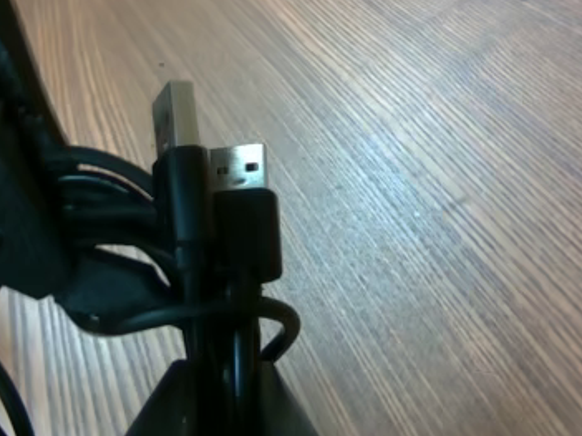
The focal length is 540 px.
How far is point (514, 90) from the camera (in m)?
0.253
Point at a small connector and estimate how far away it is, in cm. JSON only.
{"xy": [236, 163], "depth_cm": 10.8}
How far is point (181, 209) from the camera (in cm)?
10.1
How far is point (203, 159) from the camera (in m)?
0.103
